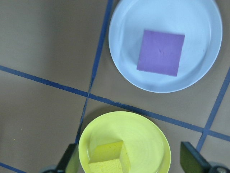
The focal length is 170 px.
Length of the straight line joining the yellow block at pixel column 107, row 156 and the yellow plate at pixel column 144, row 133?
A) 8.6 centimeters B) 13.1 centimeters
A)
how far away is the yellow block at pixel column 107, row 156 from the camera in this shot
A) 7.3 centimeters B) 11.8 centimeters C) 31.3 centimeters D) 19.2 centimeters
C)
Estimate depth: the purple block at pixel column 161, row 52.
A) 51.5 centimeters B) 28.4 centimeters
B)
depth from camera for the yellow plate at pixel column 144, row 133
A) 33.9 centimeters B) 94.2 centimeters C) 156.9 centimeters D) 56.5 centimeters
A)
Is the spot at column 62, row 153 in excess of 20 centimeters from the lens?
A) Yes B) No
A)
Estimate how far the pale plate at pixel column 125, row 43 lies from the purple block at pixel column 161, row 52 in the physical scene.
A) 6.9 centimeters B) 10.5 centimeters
A)
